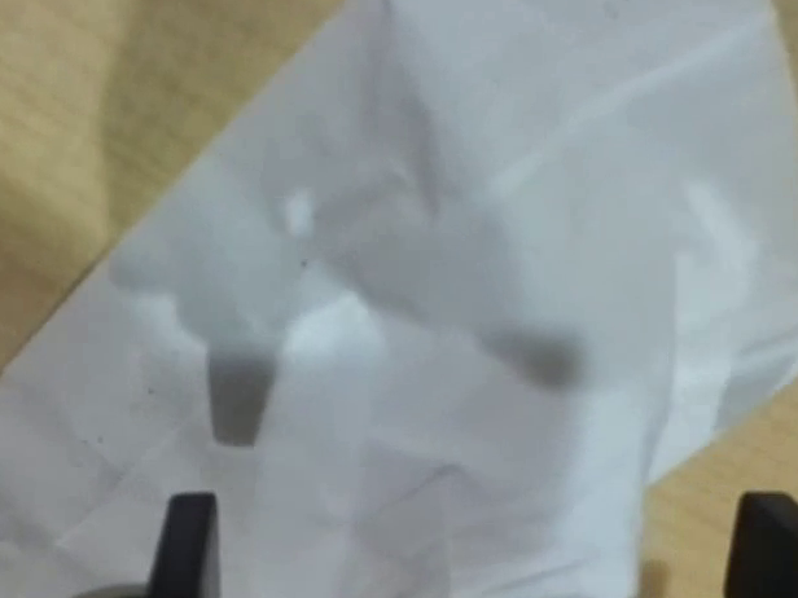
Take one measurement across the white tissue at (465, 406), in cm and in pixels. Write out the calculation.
Physical span ≈ 12.0 cm
Endpoints: (195, 162), (637, 561)
Apparent span = √((637 - 195)² + (561 - 162)²) = 595 px
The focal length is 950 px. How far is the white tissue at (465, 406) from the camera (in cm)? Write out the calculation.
Depth = focal length × physical span / apparent span = 950 × 12.0 / 595 = 19.2 cm
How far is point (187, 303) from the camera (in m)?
0.172
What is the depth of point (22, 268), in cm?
16.7
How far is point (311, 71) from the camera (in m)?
0.158
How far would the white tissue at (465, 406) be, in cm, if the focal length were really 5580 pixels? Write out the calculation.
Depth = focal length × physical span / apparent span = 5580 × 12.0 / 595 = 112.5 cm
